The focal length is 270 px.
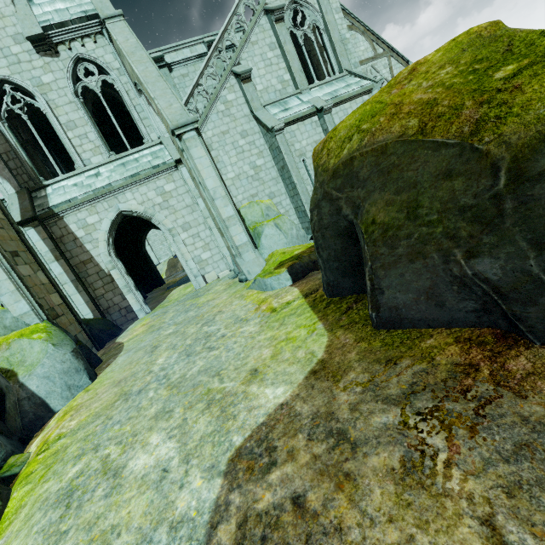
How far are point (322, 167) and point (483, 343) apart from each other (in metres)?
3.72

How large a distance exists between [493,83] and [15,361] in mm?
10381

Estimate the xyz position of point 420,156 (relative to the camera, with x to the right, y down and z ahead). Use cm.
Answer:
(186, -146, 343)

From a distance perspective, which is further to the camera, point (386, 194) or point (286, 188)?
point (286, 188)

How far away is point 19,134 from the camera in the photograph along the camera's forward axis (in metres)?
13.8

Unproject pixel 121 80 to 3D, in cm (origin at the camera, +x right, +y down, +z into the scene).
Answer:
(-700, -890, 1262)

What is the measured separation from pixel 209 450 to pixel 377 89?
19.5 m

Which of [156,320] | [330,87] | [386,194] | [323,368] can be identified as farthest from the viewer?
[330,87]

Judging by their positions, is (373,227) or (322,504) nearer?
(322,504)

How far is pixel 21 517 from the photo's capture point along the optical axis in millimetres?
3619

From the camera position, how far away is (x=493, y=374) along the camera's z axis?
7.98 ft

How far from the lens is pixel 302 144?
50.0 feet

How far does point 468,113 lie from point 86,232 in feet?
45.5

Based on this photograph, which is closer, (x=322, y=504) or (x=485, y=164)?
(x=322, y=504)

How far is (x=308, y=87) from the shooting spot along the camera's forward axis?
15625 mm

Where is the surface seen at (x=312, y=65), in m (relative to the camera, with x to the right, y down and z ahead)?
(2.75, -14.11, 18.55)

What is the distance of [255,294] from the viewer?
8.17 m

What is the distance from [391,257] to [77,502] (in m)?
4.87

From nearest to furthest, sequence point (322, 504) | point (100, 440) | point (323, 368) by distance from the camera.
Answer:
point (322, 504)
point (323, 368)
point (100, 440)

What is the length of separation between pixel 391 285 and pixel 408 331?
2.02ft

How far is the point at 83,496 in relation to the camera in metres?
3.31

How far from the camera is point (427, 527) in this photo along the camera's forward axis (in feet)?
5.54

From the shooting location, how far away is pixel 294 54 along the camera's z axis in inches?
599
